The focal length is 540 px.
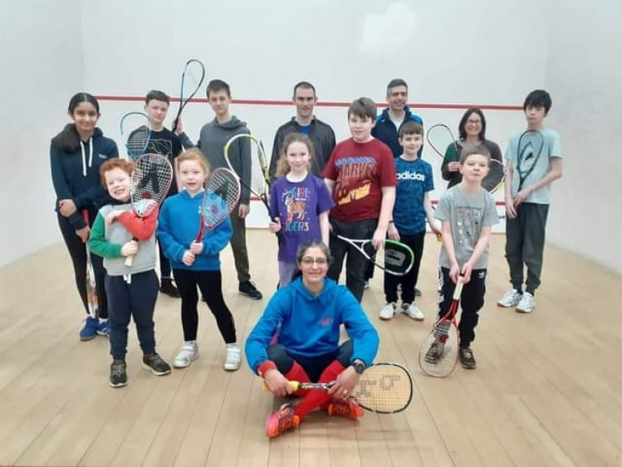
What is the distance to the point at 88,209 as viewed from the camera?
248 centimetres

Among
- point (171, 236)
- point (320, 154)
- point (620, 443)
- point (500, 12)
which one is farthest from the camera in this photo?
point (500, 12)

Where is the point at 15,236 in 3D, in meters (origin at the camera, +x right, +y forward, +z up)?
(-2.23, 4.07, -0.02)

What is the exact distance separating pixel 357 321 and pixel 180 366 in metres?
0.88

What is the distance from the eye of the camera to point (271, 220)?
7.63 feet

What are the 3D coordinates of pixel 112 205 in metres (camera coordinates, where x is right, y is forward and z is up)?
(-0.79, 2.14, 0.11)

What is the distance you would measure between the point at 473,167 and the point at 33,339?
219 centimetres

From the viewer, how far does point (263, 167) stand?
262 cm

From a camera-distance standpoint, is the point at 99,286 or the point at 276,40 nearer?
the point at 99,286

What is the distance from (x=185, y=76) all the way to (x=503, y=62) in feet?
10.3

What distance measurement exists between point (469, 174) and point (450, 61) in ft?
11.2

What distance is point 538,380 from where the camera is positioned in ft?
7.45

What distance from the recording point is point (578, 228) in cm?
462

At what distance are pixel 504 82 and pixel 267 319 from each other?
14.3ft

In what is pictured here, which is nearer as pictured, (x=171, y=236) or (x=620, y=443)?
(x=620, y=443)

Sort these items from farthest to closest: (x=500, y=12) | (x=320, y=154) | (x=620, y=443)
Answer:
(x=500, y=12) > (x=320, y=154) > (x=620, y=443)

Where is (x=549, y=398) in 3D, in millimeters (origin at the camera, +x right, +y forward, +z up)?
(935, 2121, -647)

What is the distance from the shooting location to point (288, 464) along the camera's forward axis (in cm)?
166

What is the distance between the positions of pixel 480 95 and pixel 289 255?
3.79 m

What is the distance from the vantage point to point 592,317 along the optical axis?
3070 millimetres

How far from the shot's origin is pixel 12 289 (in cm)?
336

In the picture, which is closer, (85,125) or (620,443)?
(620,443)

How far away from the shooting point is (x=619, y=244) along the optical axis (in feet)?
13.1
